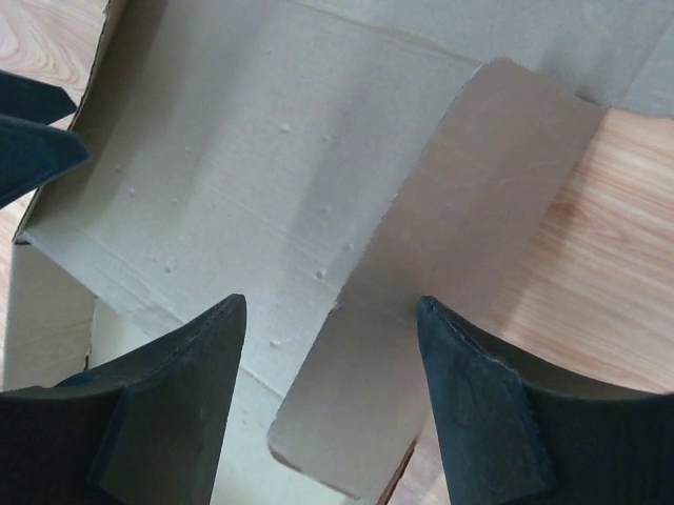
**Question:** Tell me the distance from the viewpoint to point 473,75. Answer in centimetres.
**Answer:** It's 16.1 cm away.

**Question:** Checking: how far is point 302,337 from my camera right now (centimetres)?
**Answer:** It's about 18.9 cm away.

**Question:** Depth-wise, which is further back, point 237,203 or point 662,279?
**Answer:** Point 237,203, by depth.

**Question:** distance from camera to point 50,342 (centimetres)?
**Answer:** Depth: 31.0 cm.

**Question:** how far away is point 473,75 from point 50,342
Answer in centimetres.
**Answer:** Approximately 34.1 cm.

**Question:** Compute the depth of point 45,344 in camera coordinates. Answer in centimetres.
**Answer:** About 30.8 cm.

